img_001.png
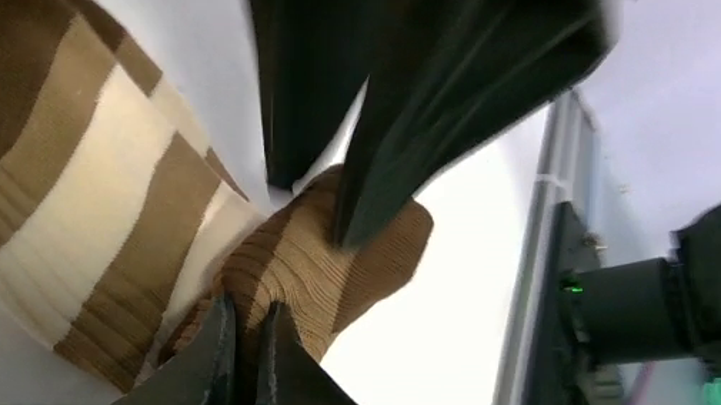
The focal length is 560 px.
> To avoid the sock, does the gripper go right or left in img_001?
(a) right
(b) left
a
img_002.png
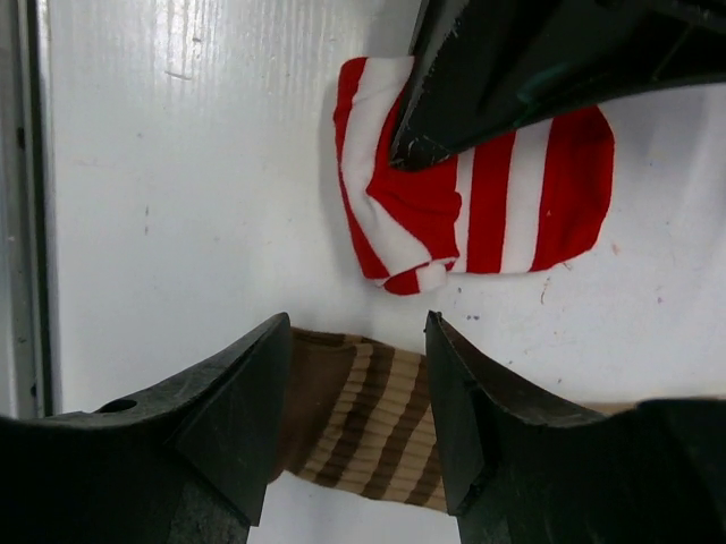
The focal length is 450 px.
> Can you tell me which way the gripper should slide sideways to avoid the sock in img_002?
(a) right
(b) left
b
